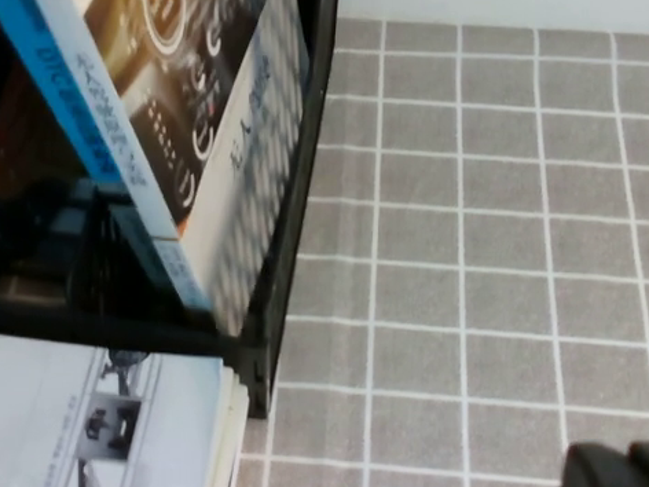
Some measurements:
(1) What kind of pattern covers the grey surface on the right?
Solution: A grid of white lines
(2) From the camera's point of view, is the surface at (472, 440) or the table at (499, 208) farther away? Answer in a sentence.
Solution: The table at (499, 208) lies farther out.
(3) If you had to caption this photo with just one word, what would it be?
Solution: Books
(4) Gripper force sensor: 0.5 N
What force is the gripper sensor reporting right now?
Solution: 0.5 N
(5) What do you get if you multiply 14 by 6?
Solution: Multiplying 14 by 6 gives 84.
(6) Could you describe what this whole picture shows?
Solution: On the left, some books lean inside a black holder, with more printed books or papers lying in front of it. The rest of the view is mostly a grey surface crossed by white lines, with a pale strip along the top. A blurry dark object pokes in at the bottom right corner.
